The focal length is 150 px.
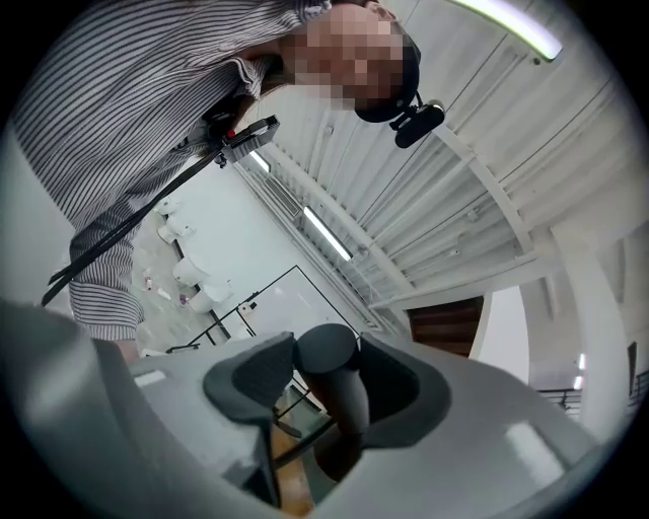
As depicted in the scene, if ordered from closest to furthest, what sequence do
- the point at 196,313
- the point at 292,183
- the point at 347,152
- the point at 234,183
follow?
the point at 347,152 < the point at 196,313 < the point at 292,183 < the point at 234,183

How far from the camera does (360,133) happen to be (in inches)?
57.71

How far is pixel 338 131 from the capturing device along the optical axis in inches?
64.62

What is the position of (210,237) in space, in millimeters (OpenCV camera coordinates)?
(-2764, -519, 3150)

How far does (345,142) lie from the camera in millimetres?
1682

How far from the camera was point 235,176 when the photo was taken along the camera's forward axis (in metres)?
3.931

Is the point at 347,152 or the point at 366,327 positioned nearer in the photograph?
the point at 347,152

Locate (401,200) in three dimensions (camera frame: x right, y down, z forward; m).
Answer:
(0.892, -0.703, 1.648)

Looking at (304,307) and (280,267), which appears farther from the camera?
(280,267)

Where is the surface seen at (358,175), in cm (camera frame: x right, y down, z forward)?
(43.4, -111.4, 187.2)

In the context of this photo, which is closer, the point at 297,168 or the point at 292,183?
the point at 297,168

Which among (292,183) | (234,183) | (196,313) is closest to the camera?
(196,313)

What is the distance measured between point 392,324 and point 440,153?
3.032 m

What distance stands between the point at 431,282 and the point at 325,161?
2408 mm

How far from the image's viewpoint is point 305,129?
1.962 metres

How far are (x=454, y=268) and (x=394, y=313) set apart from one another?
55.22 inches

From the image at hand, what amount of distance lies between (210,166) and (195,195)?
1258mm

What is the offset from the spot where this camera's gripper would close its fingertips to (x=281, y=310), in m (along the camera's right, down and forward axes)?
(-0.508, 0.543, 1.583)

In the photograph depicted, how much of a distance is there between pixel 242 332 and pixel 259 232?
2.319 meters

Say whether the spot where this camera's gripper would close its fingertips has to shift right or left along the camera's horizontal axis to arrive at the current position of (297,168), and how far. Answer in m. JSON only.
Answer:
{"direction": "left", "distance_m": 0.514}

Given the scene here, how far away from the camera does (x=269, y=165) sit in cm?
282.1

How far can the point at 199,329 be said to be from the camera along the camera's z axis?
6.775 feet

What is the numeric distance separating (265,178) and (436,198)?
3659 mm

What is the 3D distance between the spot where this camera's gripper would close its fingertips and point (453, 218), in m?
1.827

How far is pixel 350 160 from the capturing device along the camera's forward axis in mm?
1810

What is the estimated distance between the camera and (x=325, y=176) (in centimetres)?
232.3

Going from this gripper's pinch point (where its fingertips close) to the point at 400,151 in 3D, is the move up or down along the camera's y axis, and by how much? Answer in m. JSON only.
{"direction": "up", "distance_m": 1.172}
